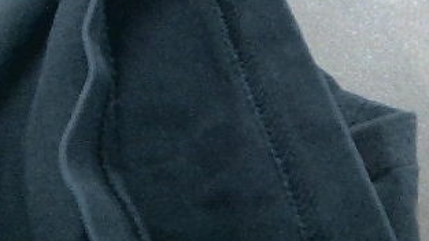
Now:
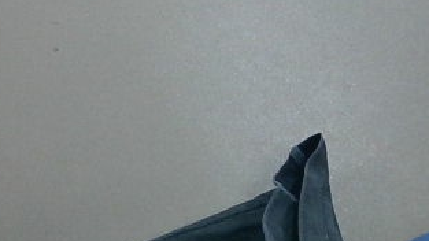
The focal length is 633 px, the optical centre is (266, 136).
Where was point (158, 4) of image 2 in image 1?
out of view
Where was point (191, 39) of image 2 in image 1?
out of view
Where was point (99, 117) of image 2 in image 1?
out of view
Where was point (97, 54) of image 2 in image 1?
out of view
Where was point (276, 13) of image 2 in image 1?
out of view
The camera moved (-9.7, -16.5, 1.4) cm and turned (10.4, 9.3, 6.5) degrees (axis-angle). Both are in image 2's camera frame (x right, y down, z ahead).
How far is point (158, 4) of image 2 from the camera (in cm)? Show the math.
In image 1: out of view, so can't triangulate
Estimated depth ≈ 36.7 cm
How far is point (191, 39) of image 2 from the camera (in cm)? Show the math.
In image 1: out of view, so can't triangulate
Estimated depth ≈ 35.0 cm
